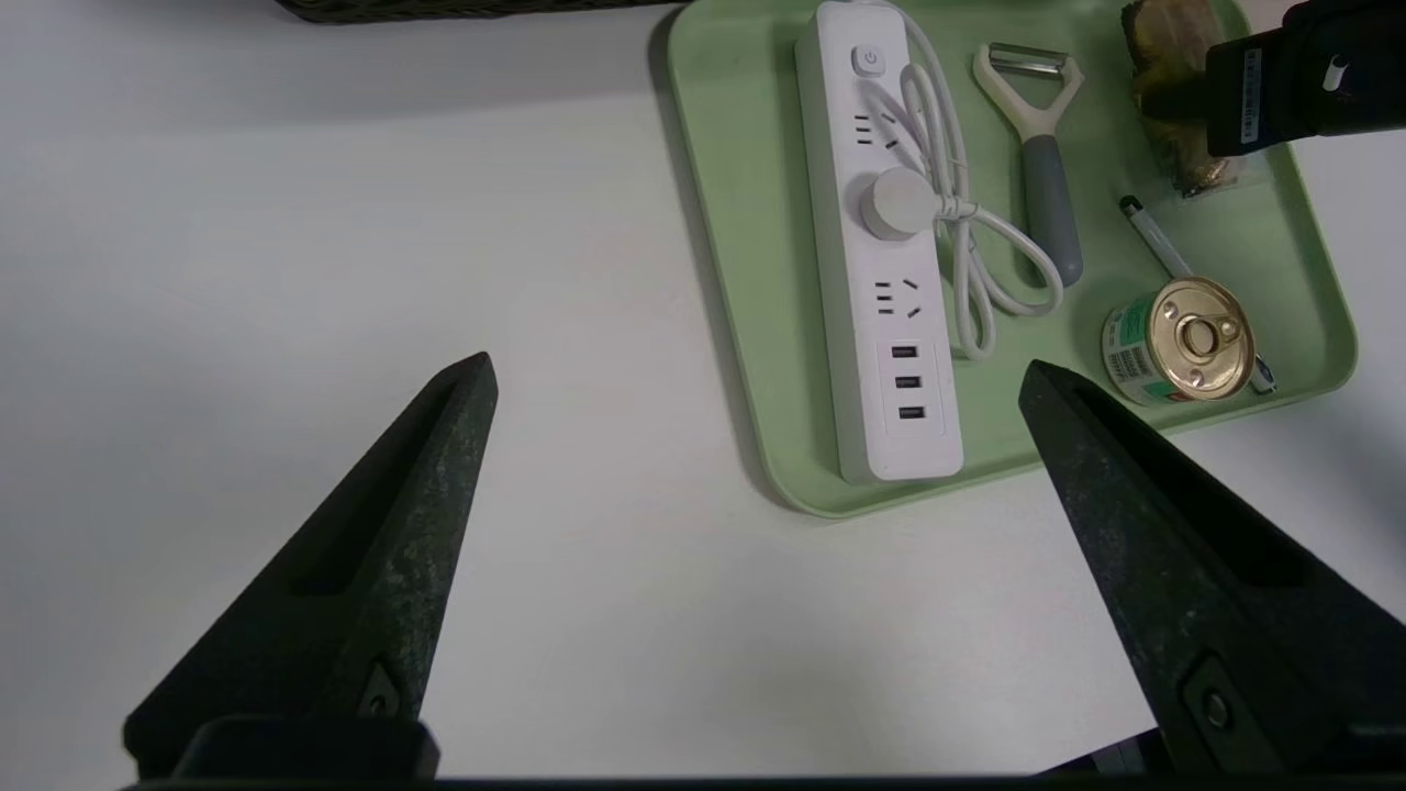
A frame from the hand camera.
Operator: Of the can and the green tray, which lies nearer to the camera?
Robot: The can
